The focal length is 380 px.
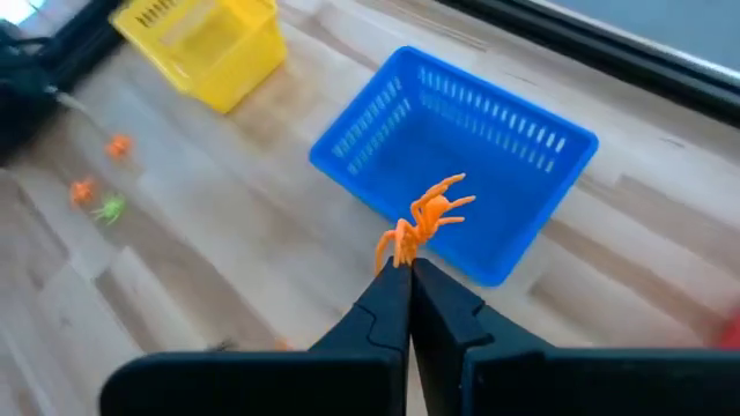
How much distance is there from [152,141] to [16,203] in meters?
0.162

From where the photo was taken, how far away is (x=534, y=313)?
0.828 feet

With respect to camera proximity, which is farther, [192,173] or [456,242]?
[192,173]

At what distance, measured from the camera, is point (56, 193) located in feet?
1.261

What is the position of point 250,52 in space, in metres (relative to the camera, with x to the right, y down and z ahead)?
(-0.115, -0.142, 0.338)

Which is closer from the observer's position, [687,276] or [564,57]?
[687,276]

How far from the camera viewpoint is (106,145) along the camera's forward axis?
0.393 metres

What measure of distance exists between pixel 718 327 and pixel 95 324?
461 mm

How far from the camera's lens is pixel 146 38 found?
1.265ft

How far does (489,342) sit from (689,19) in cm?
37.7

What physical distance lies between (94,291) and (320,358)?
1.286ft

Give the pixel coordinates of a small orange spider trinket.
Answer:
(427, 217)

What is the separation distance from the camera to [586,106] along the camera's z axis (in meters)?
0.294

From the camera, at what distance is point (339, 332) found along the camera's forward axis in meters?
0.064

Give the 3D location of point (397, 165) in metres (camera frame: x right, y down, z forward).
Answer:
(0.016, -0.036, 0.309)

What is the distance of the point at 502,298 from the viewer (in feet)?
0.853

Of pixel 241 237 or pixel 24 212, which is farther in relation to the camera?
pixel 24 212

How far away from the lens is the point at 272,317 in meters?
0.290
